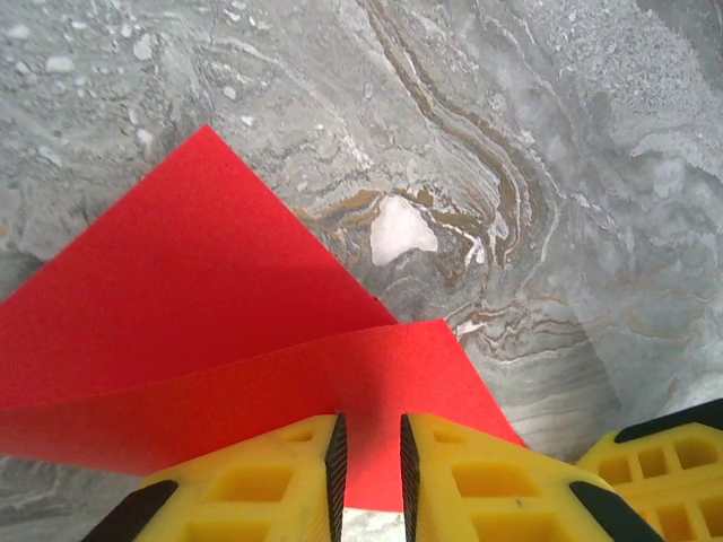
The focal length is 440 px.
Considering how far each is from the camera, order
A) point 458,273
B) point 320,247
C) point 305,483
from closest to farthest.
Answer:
point 305,483, point 320,247, point 458,273

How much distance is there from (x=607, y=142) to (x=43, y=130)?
0.170m

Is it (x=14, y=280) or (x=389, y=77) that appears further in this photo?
(x=389, y=77)

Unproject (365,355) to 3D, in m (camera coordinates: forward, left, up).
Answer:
(0.112, 0.000, -0.021)

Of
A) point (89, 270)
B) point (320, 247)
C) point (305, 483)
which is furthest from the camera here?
point (320, 247)

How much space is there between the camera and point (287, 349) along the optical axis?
100 mm

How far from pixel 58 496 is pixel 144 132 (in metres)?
0.075

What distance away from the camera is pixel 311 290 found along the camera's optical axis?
105 mm

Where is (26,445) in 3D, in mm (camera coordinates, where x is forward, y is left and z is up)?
(79, 62, -31)

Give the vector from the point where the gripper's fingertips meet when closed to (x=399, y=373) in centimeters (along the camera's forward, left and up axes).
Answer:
(2.4, -0.7, 0.8)

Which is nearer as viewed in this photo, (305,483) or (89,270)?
(305,483)

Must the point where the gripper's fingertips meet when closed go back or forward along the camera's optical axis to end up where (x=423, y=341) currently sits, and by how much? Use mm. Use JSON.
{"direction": "forward", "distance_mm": 29}

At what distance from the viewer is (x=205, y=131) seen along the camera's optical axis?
3.67 inches

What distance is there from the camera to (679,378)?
19.1 cm

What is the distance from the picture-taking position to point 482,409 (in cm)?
13.5

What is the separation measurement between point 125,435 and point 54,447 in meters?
0.012

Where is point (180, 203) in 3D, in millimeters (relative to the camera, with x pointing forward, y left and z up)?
(90, 38, 14)

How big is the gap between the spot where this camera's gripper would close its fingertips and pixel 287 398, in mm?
22

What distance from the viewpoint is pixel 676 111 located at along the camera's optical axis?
182mm

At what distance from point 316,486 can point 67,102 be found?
8.4cm

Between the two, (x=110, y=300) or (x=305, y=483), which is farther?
(x=110, y=300)

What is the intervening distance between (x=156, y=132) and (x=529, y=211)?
0.110 meters

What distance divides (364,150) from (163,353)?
6.8 centimetres

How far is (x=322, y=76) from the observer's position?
4.29 inches

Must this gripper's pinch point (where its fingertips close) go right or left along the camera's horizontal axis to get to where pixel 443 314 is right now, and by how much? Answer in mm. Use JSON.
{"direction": "right", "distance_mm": 21}

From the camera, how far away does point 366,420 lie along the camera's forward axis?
11.3 centimetres

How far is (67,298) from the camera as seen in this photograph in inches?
3.21
